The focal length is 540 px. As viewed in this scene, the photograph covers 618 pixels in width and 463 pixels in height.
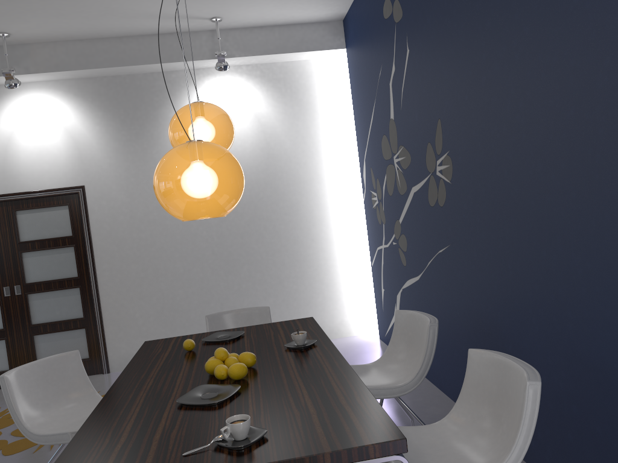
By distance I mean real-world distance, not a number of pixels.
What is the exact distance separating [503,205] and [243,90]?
388cm

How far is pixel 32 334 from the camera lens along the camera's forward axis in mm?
5742

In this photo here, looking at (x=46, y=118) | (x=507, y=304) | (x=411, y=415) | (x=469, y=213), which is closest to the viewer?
(x=507, y=304)

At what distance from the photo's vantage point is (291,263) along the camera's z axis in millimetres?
6080

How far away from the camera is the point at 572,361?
2.38 meters

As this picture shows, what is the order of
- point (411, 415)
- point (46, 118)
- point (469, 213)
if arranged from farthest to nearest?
point (46, 118)
point (411, 415)
point (469, 213)

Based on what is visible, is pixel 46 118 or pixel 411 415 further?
pixel 46 118

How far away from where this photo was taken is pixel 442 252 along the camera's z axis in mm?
3764

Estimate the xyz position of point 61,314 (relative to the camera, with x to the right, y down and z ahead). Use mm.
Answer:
(-2684, 906, 5798)

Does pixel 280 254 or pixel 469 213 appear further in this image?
pixel 280 254

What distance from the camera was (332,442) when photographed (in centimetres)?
167

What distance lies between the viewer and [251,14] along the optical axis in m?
5.29

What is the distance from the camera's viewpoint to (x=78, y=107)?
226 inches

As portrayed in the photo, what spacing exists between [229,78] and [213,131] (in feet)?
11.1

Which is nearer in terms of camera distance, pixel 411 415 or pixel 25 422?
pixel 25 422

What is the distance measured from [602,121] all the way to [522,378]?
3.32ft

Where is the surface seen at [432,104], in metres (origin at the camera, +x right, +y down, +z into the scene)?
(0.83, -0.86, 3.60)

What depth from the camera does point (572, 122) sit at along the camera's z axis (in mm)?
2176

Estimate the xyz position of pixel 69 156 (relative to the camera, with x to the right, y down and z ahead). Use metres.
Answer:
(-2.57, -0.80, 5.73)

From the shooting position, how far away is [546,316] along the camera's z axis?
2543 millimetres

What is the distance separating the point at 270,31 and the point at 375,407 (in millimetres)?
4716

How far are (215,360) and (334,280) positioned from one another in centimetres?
369

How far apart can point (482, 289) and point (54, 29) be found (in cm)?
453
